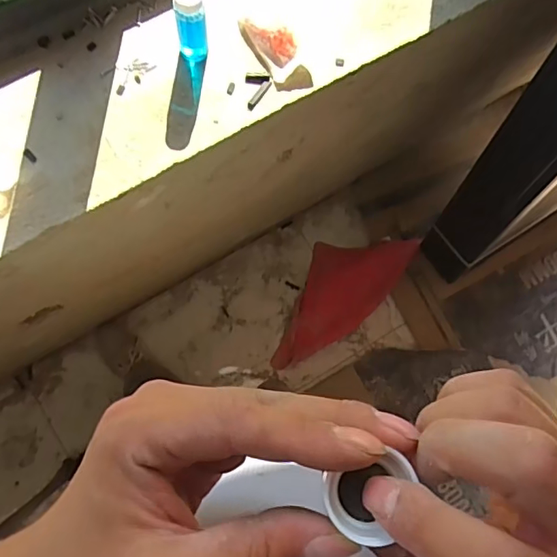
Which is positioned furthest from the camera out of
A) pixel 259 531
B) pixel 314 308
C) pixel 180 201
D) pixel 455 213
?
pixel 314 308

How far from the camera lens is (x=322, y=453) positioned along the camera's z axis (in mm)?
169

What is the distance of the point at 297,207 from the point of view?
1339 millimetres

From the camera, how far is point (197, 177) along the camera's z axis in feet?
2.380

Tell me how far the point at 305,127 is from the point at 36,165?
38.7 centimetres

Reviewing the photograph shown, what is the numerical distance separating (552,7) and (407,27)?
54.0cm

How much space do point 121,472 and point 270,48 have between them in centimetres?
58.1

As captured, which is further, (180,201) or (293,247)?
(293,247)

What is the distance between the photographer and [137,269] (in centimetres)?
102.1

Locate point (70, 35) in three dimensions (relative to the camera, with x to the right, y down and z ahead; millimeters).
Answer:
(-256, -298, 638)

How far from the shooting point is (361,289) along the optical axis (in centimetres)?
131.8

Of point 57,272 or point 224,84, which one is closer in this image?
point 224,84

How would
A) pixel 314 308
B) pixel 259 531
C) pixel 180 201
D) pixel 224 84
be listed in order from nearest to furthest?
1. pixel 259 531
2. pixel 224 84
3. pixel 180 201
4. pixel 314 308

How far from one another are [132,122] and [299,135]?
10.67 inches

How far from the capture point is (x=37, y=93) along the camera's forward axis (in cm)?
62.2

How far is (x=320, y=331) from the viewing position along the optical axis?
52.56 inches

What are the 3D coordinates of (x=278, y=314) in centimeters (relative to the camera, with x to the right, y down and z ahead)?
(0.1, 9.6, 137.3)

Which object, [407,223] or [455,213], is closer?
[455,213]

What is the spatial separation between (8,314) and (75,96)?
1.394 feet

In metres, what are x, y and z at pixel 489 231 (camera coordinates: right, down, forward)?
(0.454, -0.102, 1.114)

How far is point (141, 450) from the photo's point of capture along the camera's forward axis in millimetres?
180

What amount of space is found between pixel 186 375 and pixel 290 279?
1.201 feet

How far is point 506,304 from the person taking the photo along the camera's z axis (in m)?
1.414
